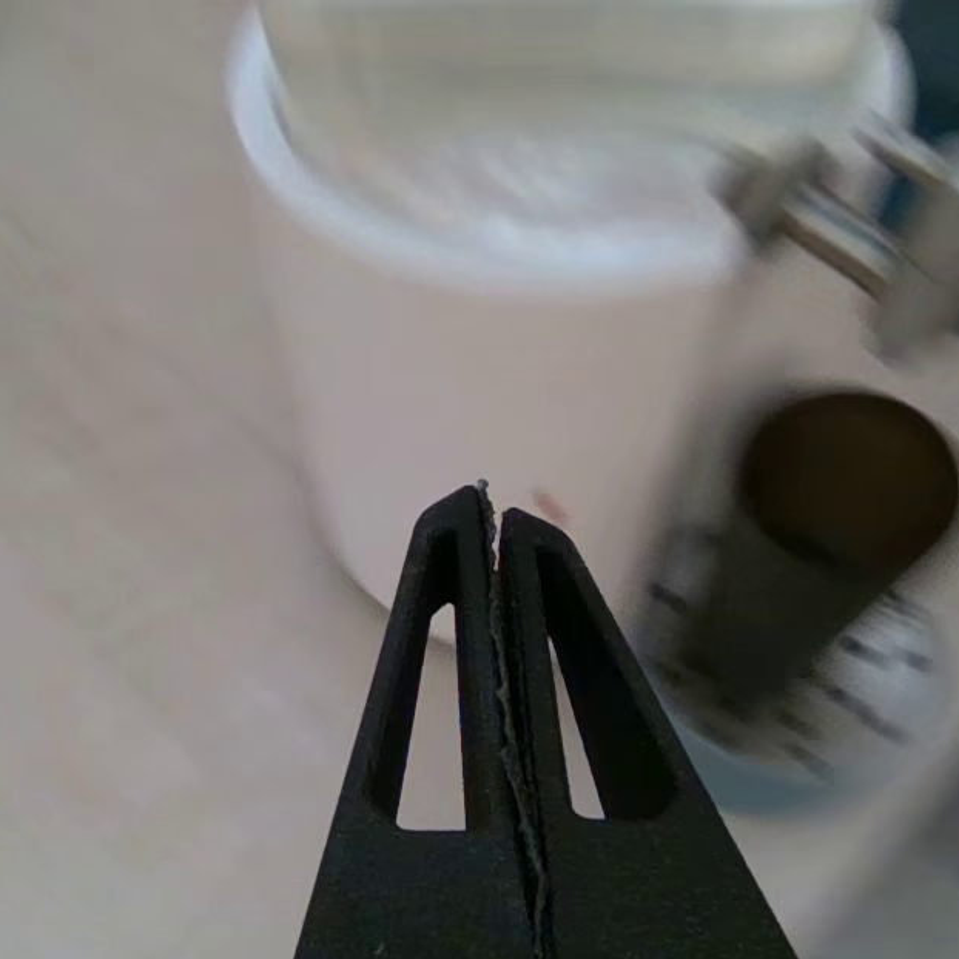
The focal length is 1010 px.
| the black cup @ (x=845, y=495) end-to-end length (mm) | 130 |
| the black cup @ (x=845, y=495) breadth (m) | 0.057 |
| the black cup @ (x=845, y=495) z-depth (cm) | 34.2 |
